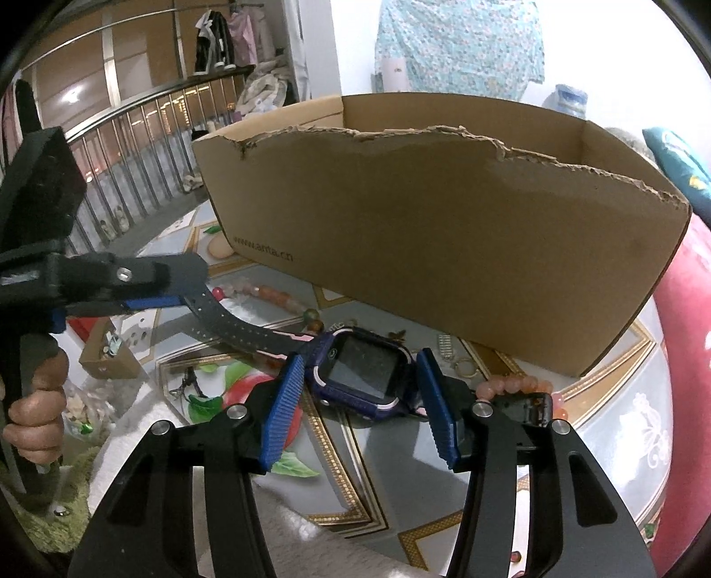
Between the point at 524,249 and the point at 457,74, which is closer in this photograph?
the point at 524,249

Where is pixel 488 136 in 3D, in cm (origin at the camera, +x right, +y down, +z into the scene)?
(14.0, -16.3, 23.3)

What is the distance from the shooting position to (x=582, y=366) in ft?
0.34

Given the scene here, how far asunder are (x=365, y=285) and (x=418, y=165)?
84 mm

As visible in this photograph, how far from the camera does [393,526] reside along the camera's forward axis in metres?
0.08

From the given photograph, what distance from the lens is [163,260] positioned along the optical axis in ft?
0.32

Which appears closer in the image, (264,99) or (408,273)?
(408,273)

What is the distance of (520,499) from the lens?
78 millimetres

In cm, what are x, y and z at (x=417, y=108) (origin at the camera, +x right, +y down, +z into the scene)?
(6.9, -20.5, 25.6)

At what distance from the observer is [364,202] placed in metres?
0.12

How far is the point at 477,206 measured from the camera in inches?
3.56

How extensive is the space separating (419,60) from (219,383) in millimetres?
2392

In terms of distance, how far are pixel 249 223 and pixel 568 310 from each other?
205 millimetres

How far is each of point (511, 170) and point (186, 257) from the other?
13.1 cm

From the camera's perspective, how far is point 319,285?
19.2 centimetres

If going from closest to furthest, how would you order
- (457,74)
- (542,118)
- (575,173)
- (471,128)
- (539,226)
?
1. (575,173)
2. (539,226)
3. (542,118)
4. (471,128)
5. (457,74)

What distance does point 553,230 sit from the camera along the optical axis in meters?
0.08

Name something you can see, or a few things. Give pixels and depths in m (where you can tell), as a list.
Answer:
- pink bead bracelet (511,385)
- torn cardboard box (444,244): 0.111 m
- fruit-patterned table (623,423)
